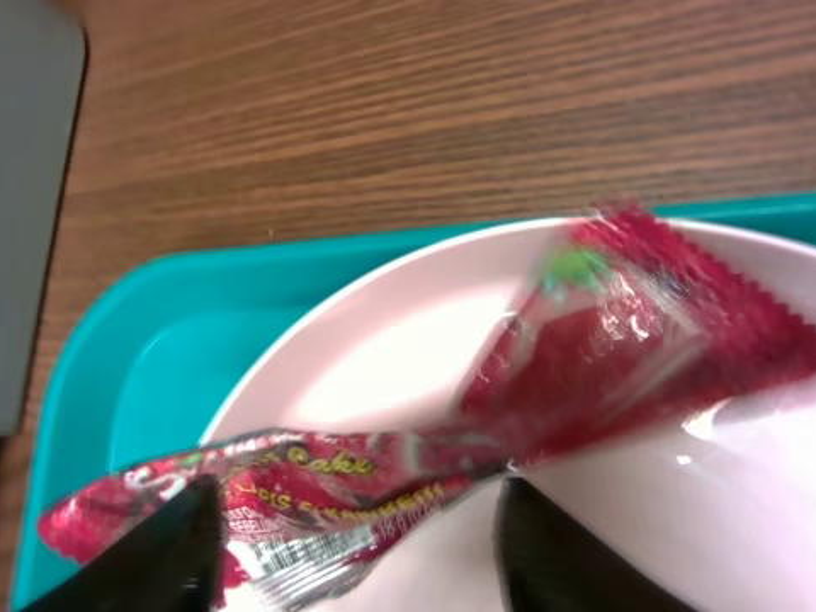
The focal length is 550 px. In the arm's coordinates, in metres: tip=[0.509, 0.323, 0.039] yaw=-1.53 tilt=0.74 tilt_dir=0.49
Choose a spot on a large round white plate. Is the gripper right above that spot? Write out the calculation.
Large round white plate: pixel (750, 509)
Where the gripper would land: (424, 484)
Offset right in the picture: about 0.065 m
Offset up in the picture: about -0.002 m
Picture right, in the arm's axes = (cos(yaw), sin(yaw)) = (cos(-1.53), sin(-1.53)) = (0.041, -0.999)
Picture up, in the arm's axes = (-sin(yaw), cos(yaw)) = (0.999, 0.041)
Move = offset right * picture right + offset up * picture up = 0.065 * (0.041, -0.999) + (-0.002) * (0.999, 0.041) = (0.001, -0.065) m
Goal = tip + move = (0.509, 0.323) + (0.001, -0.065) = (0.510, 0.258) m
Length of the move = sqrt(0.001^2 + (-0.065)^2) = 0.065 m
Lined up (within 0.02 m)? 0.065 >= 0.02, so no
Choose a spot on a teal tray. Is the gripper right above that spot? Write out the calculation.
Teal tray: pixel (181, 325)
Where the gripper would land: (424, 484)
Offset right in the picture: about -0.076 m
Offset up in the picture: about 0.044 m
Picture right, in the arm's axes = (cos(yaw), sin(yaw)) = (cos(-1.53), sin(-1.53)) = (0.041, -0.999)
Picture up, in the arm's axes = (-sin(yaw), cos(yaw)) = (0.999, 0.041)
Move = offset right * picture right + offset up * picture up = -0.076 * (0.041, -0.999) + 0.044 * (0.999, 0.041) = (0.041, 0.078) m
Goal = tip + move = (0.509, 0.323) + (0.041, 0.078) = (0.550, 0.401) m
Length of the move = sqrt(0.041^2 + 0.078^2) = 0.088 m
Lined up (within 0.02 m)? 0.088 >= 0.02, so no
